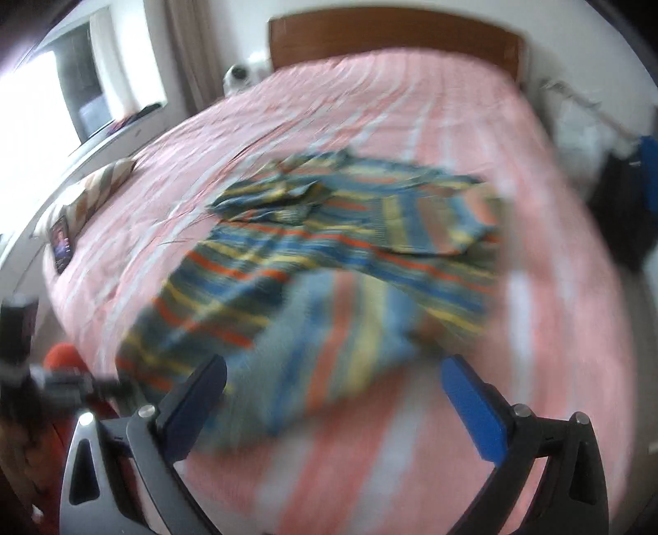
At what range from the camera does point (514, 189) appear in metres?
0.345

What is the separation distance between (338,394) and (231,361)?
4.00 inches

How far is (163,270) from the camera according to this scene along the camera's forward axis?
0.293 m

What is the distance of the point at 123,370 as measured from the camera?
0.615ft

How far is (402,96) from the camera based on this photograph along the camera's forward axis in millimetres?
792

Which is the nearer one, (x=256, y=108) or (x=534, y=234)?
(x=534, y=234)

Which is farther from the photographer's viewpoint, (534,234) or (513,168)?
(513,168)

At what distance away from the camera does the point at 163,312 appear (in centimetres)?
24.0

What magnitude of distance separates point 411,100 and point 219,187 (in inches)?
31.41

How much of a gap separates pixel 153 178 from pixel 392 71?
4.038 feet

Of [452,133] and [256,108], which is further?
[256,108]

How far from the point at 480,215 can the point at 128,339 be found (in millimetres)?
460

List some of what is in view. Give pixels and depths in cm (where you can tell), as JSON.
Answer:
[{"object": "sweater", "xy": [329, 263], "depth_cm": 27.4}, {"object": "phone", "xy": [61, 243]}, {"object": "wooden headboard", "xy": [394, 37]}]

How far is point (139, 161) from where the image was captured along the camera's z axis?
619mm

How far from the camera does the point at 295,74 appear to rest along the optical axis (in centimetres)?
121.7

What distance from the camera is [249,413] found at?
0.615ft

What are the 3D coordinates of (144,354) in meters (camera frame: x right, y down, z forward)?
(-0.200, 0.076, 0.207)

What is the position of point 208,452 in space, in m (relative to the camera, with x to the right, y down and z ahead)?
(-0.113, 0.153, 0.170)
